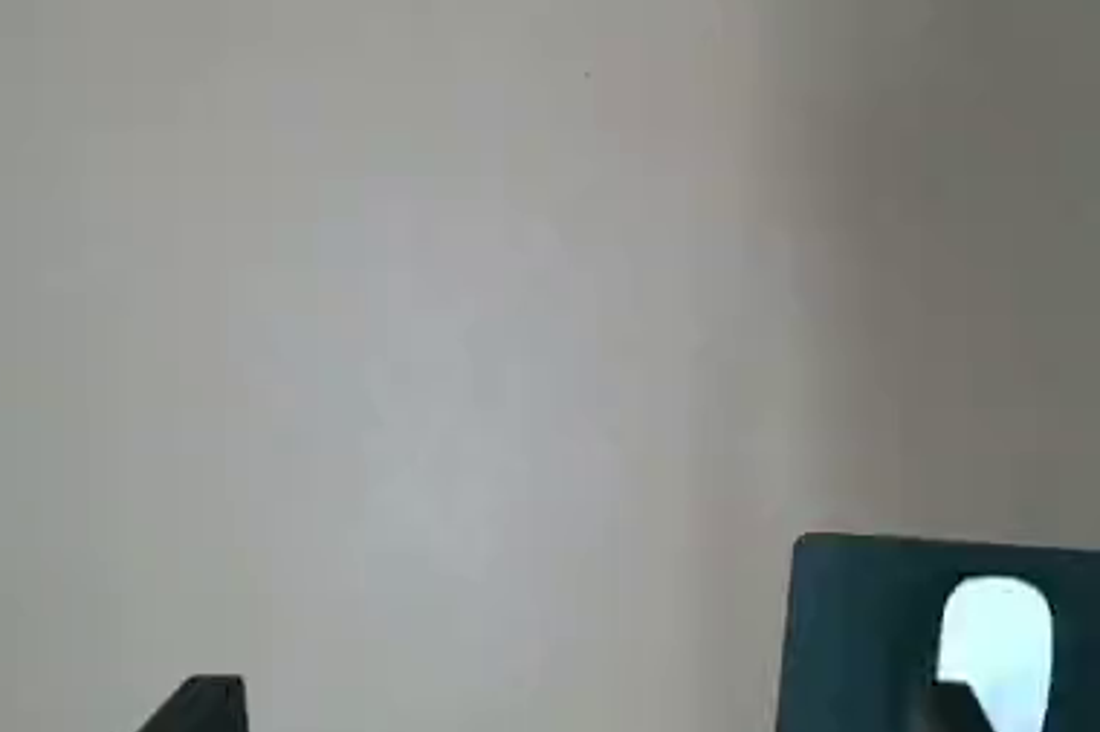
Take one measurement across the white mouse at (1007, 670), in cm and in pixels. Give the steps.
Actual span ~ 5.8 cm
Endpoints: (939, 663), (1048, 675)
Apparent span = sqrt((1048 - 939)**2 + (675 - 663)**2) = 110 px
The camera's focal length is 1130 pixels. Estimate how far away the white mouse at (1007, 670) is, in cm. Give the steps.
Depth = focal length * actual span / apparent span = 1130 * 5.8 / 110 = 59.6 cm
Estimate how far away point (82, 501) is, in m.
0.600
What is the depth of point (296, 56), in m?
0.557
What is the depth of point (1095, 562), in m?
0.589
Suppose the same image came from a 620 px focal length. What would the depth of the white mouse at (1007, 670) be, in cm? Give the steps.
Depth = focal length * actual span / apparent span = 620 * 5.8 / 110 = 32.7 cm
